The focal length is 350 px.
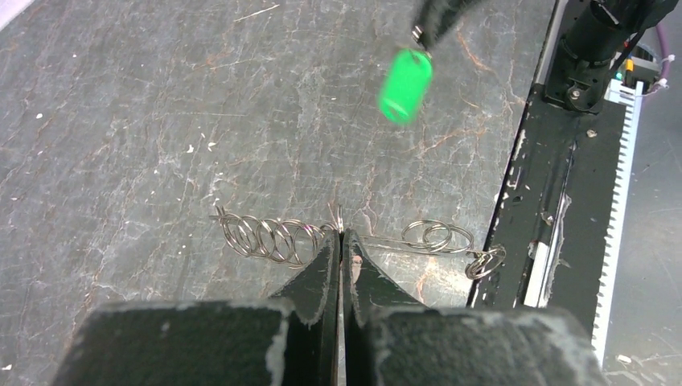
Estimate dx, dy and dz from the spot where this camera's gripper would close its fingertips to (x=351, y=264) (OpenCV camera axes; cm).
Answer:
(0.3, 0.3, -4.3)

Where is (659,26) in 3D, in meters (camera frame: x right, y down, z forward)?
(0.434, -0.233, 0.479)

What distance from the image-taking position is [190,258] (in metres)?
0.361

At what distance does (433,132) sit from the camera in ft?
1.375

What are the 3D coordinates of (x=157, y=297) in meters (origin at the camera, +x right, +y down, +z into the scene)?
(-0.190, 0.103, 0.346)

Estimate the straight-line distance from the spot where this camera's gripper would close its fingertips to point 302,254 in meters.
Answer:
0.222

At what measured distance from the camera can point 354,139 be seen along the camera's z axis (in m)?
0.415

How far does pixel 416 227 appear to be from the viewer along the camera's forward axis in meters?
0.374

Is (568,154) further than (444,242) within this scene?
Yes

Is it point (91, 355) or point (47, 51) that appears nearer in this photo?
point (91, 355)

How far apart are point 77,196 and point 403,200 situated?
36.6cm

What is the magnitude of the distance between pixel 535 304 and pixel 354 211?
20.3 centimetres

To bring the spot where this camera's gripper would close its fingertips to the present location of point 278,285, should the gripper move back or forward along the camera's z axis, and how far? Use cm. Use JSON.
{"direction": "forward", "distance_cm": 20.1}

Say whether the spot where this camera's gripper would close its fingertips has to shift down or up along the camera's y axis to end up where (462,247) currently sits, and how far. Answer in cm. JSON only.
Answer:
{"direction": "down", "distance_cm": 3.7}

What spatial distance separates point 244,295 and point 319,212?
114mm

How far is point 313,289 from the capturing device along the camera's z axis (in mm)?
87

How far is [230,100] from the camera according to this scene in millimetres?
437

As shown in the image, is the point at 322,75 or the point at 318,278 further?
the point at 322,75

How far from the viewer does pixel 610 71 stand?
0.439 meters

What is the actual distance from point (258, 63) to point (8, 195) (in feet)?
1.064

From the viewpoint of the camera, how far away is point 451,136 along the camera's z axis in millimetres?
417

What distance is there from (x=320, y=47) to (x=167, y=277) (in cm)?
34.1

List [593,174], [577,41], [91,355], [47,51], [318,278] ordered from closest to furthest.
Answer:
[91,355]
[318,278]
[593,174]
[577,41]
[47,51]

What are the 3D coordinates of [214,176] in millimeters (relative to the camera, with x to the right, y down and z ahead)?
(-151, -20, 397)

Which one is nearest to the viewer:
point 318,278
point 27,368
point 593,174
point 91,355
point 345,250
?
point 91,355

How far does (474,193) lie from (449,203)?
3.2cm

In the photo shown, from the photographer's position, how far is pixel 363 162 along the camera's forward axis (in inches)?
15.89
